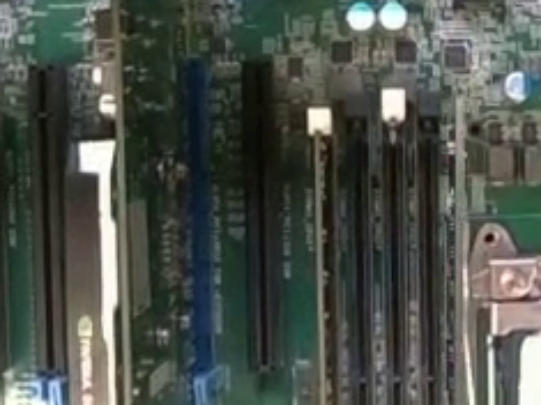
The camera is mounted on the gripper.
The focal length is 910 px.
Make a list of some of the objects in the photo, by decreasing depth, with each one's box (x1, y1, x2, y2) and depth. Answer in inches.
black memory slot: [239, 60, 283, 370]; 10.5 in
black memory slot: [28, 67, 69, 373]; 10.1 in

